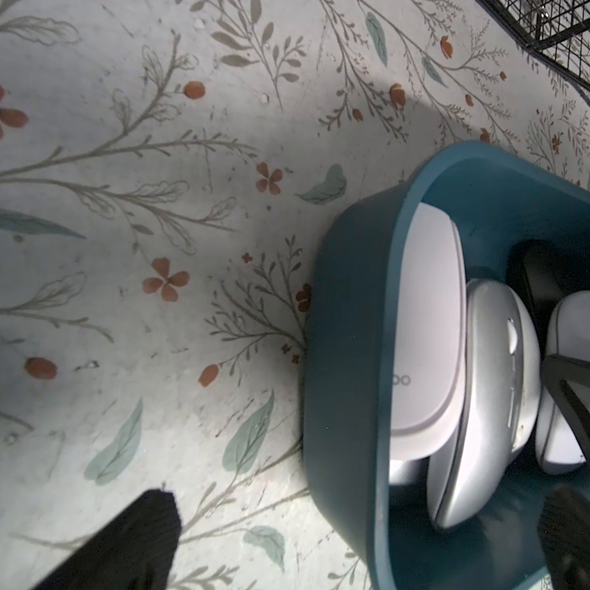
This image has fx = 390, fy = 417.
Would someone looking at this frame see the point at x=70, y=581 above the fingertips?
No
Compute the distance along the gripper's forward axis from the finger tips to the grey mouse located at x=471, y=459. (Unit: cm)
Approximately 5.0 cm
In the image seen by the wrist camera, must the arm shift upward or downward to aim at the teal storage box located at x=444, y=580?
Down
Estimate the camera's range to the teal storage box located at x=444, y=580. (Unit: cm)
Approximately 15.3 cm
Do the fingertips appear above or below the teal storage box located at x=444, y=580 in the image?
Above
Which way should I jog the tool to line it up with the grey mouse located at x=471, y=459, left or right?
Right
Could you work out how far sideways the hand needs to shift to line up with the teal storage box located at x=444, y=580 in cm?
3.6 cm to the right
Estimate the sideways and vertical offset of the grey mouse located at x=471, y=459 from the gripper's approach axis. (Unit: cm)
4.9 cm to the right, 4.3 cm down
